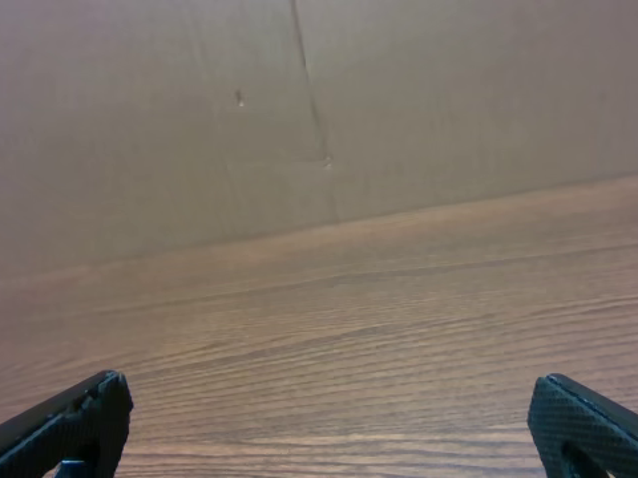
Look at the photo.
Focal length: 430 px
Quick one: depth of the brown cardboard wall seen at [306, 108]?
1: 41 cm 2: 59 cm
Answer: 2
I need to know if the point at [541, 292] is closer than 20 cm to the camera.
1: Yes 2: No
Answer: 2
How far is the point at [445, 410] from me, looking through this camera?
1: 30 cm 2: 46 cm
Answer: 1
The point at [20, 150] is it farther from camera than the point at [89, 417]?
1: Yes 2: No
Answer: 1
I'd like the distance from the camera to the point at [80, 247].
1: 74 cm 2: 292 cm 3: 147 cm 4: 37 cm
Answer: 1
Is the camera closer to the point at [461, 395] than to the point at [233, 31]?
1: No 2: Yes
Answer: 2
